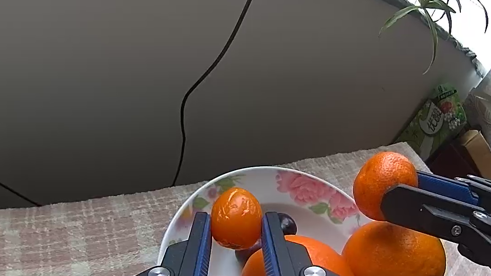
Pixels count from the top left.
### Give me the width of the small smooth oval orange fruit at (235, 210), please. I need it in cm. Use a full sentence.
From the image, the width of the small smooth oval orange fruit at (235, 210) is estimated at 2.2 centimetres.

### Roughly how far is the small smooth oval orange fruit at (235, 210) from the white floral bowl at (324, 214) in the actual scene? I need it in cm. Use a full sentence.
The segment joining the small smooth oval orange fruit at (235, 210) and the white floral bowl at (324, 214) has a length of 12.3 centimetres.

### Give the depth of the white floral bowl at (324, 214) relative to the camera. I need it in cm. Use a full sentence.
Relative to the camera, the white floral bowl at (324, 214) sits at a depth of 21.4 centimetres.

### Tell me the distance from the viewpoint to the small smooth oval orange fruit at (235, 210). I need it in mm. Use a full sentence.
Looking through the camera, the small smooth oval orange fruit at (235, 210) is about 117 millimetres away.

